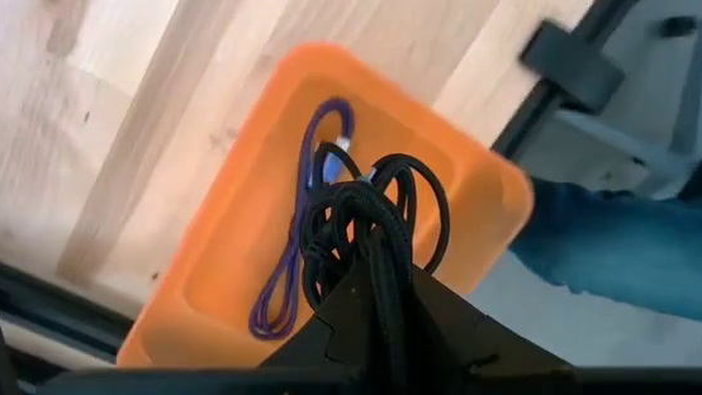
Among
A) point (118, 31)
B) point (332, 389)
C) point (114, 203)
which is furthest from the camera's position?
point (114, 203)

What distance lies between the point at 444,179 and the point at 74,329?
239 mm

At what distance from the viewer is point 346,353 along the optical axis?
0.195 ft

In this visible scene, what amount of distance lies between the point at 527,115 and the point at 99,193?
253 mm

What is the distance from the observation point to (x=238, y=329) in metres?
0.27

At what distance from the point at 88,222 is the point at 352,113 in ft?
0.55

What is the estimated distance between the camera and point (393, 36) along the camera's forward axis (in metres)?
0.23

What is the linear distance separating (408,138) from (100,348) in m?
0.22

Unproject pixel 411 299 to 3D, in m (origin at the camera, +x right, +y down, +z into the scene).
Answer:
(0.012, 0.021, 0.082)

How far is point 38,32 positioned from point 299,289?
0.645 feet

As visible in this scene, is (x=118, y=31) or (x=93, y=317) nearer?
(x=118, y=31)

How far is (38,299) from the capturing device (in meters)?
0.23

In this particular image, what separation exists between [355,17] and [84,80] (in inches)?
5.75

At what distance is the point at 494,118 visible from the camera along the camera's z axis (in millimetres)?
246

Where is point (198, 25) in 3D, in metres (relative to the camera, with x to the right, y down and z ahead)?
(-0.079, -0.088, 0.212)

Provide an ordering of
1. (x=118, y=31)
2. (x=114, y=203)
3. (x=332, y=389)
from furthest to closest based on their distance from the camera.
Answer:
(x=114, y=203), (x=118, y=31), (x=332, y=389)

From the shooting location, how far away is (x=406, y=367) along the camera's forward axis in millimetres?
80

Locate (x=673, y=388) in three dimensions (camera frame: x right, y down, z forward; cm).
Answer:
(2.7, 1.6, 3.5)

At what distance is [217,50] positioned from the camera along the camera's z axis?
0.709ft

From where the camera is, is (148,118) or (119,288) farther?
(119,288)

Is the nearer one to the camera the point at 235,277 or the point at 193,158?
the point at 193,158

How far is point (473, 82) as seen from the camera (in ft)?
0.78

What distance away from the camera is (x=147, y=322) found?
204mm
